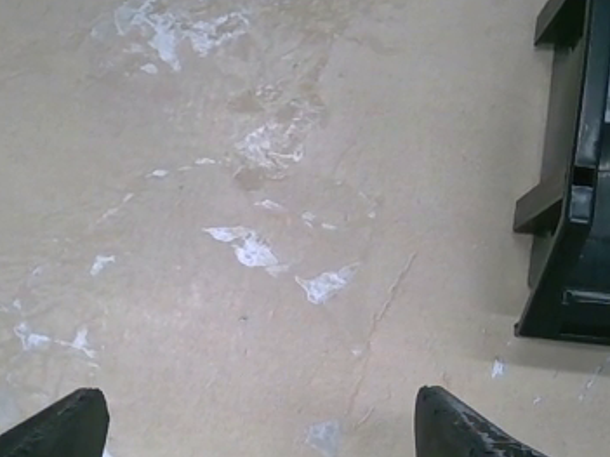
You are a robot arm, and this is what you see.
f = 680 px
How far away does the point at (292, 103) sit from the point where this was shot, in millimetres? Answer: Maybe 333 millimetres.
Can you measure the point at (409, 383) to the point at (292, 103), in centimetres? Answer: Roughly 14.4 centimetres in a straight line.
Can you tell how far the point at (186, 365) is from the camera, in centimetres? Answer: Maybe 31.2 centimetres.
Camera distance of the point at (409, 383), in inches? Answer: Its depth is about 12.1 inches.
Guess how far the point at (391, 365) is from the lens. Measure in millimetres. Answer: Around 308 millimetres.
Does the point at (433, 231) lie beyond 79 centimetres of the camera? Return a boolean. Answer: False
